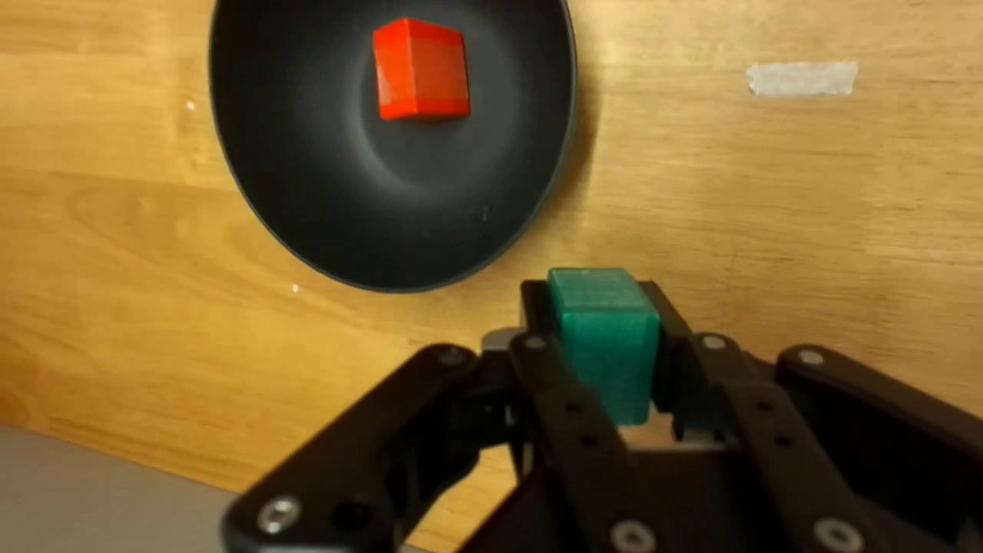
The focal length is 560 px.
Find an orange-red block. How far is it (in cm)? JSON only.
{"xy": [422, 71], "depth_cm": 25.4}
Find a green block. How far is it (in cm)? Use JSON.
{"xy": [610, 353], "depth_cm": 14.0}
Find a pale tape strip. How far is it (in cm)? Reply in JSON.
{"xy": [802, 77], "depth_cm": 23.8}
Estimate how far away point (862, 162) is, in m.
0.239
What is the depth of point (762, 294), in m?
0.264
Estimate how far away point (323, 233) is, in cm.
27.6
